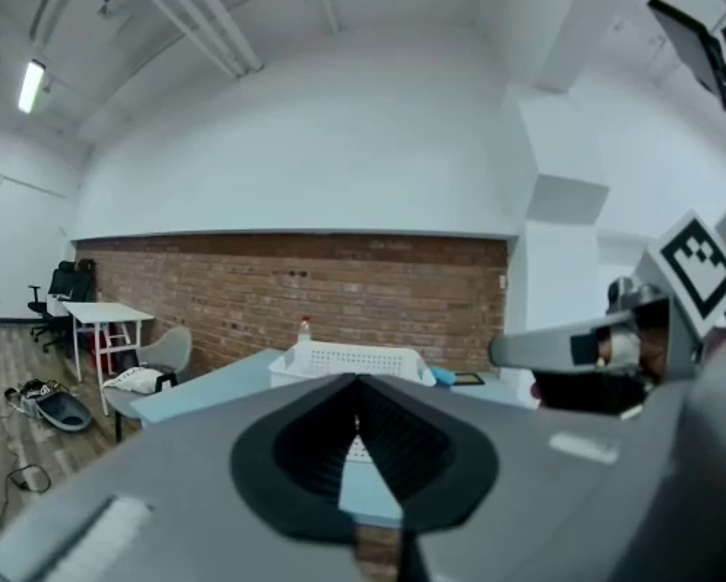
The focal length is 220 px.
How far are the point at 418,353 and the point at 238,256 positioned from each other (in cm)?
119.0

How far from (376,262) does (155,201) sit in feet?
5.97

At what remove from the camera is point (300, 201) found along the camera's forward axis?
3.422 ft

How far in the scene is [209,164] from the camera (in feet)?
3.80

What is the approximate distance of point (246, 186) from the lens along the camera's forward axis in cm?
110.0

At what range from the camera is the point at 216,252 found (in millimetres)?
1280

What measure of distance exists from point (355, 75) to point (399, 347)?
1.64 meters

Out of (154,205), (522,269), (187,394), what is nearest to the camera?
(187,394)

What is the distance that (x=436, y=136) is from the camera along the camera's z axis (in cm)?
93.3

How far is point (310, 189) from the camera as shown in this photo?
1.03 meters

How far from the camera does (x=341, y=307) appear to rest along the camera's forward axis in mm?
1149

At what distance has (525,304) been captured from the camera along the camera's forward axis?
841 mm

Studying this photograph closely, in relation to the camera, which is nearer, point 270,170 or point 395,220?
point 395,220

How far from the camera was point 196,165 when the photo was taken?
118.1cm

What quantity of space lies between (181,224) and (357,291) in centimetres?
128.4

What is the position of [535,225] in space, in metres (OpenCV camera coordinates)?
(0.768, -0.269, 0.815)

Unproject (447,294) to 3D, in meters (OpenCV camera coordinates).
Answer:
(0.421, 0.022, 1.066)

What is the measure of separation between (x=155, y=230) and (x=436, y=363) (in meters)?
2.11

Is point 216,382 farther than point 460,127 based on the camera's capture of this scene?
No

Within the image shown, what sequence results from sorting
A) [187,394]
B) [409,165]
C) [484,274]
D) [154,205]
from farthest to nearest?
[154,205], [484,274], [409,165], [187,394]

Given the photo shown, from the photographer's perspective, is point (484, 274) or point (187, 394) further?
point (484, 274)

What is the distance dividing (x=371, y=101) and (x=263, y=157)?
28.06 inches

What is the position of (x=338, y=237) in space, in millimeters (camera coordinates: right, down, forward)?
(-133, -287, 1151)
